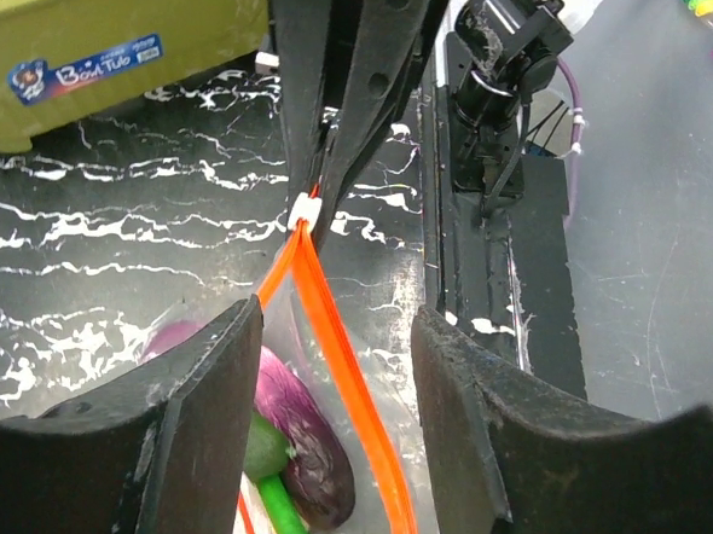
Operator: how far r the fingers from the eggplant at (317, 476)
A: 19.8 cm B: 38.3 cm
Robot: A
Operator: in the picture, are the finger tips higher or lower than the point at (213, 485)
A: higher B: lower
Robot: A
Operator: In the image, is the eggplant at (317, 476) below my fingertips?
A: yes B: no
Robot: A
